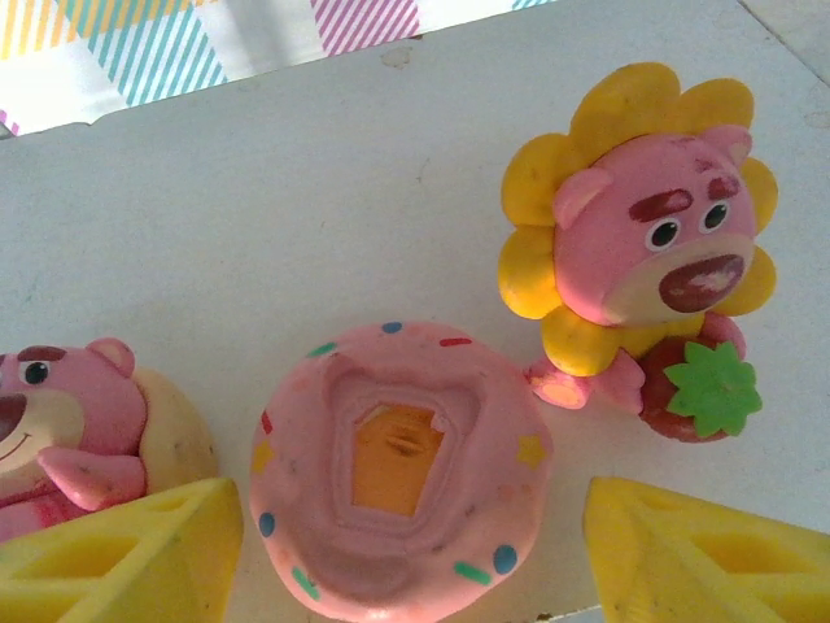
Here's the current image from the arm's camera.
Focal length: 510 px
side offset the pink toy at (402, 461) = 0.2 cm left
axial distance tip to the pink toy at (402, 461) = 1.2 cm
